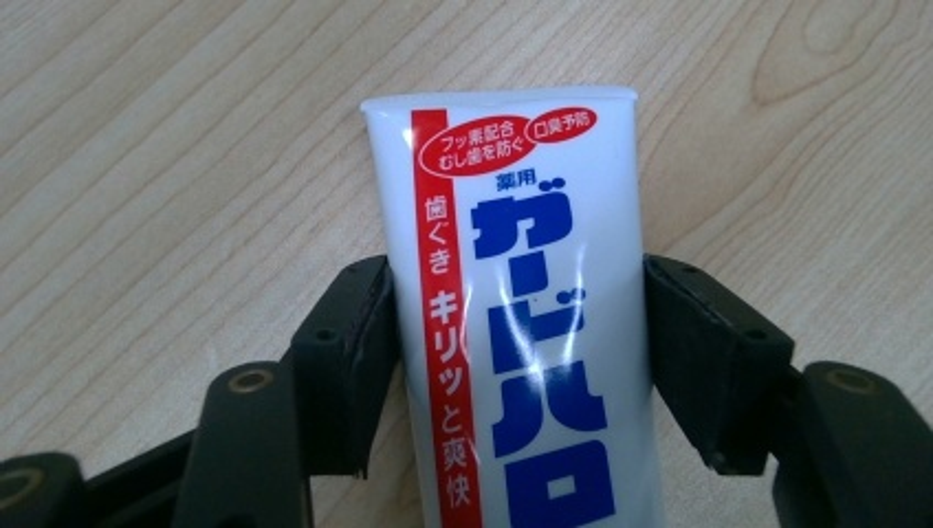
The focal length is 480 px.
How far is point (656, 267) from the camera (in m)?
0.086
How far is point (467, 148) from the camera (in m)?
0.097
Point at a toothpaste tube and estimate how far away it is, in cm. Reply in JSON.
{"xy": [507, 170], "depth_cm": 9.6}
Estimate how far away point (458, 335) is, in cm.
8.6
